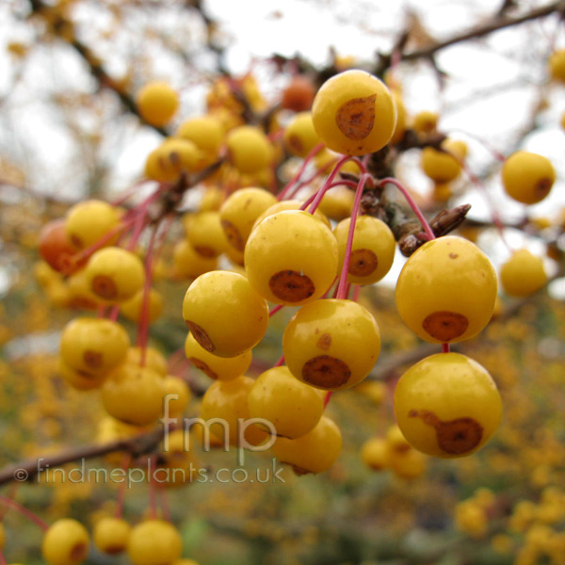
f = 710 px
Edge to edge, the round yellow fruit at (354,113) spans 1cm.
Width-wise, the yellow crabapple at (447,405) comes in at 1cm.
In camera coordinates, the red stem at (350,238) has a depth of 9cm.
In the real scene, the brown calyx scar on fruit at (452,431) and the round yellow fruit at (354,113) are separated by 4cm, point to point.
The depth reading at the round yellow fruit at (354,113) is 9cm.
